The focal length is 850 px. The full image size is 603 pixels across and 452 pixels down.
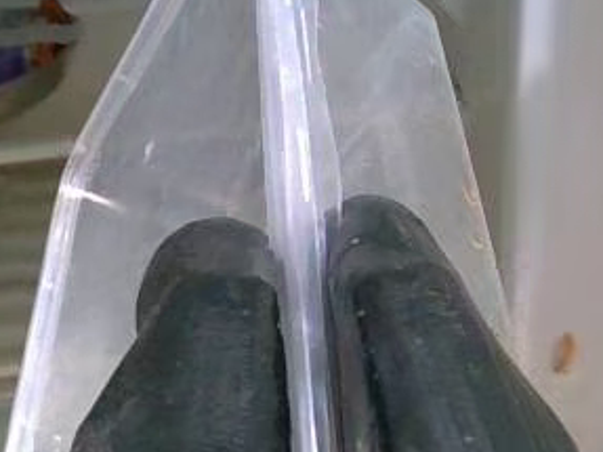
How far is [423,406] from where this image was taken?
63 mm

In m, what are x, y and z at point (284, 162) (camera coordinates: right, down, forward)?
(-0.002, -0.007, 0.097)

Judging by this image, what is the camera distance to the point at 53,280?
179 mm

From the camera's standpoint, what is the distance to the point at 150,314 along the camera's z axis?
75 mm

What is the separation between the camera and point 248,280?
2.97 inches

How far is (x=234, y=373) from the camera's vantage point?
6.5cm

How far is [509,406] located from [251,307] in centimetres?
2.2

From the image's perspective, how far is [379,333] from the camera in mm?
69

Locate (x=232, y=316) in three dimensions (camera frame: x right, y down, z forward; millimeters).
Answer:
(-6, 7, 70)

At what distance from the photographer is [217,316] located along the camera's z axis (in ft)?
0.228

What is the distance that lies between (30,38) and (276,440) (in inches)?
18.68

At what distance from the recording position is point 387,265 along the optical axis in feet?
0.253

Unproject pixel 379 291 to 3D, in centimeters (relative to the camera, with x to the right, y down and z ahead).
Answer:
(0.6, 0.5, 7.3)

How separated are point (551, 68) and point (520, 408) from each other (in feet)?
0.822

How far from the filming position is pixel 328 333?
0.079 m
